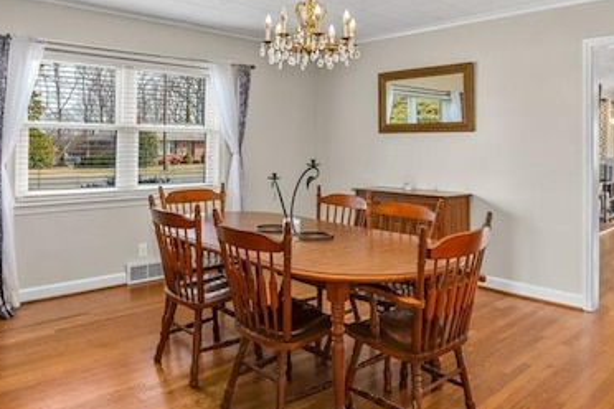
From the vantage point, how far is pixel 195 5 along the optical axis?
13.9 ft

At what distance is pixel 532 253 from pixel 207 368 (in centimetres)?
291

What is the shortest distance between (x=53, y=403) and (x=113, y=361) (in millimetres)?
506

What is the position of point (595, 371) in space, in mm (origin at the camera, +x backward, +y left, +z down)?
(-3069, -1672, 960)

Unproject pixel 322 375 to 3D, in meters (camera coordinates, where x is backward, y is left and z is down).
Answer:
(-3.04, -0.09, 0.95)

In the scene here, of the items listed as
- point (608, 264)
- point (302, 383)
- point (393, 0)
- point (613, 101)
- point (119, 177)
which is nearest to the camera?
point (302, 383)

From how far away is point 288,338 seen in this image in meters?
2.37

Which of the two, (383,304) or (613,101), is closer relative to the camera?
(383,304)

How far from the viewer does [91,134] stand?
15.2 feet

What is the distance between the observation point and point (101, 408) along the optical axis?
2691 millimetres

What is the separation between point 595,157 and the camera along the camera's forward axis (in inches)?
161

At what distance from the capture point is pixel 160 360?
10.6 ft

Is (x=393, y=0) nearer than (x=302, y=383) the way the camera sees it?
No

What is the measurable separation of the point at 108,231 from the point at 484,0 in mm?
3825

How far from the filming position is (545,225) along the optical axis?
14.3 ft

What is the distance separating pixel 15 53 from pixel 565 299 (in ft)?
15.9

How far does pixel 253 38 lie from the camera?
5.46 meters

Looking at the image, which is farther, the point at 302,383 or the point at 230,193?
the point at 230,193

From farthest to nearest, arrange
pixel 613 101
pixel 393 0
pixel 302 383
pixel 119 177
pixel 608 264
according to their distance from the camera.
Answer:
pixel 613 101
pixel 608 264
pixel 119 177
pixel 393 0
pixel 302 383

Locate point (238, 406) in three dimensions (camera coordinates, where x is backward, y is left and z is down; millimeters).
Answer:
(-2710, 341, 1000)

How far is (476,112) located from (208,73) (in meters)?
2.68

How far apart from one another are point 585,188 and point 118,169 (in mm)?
4046

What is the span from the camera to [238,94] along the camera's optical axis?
5366 millimetres
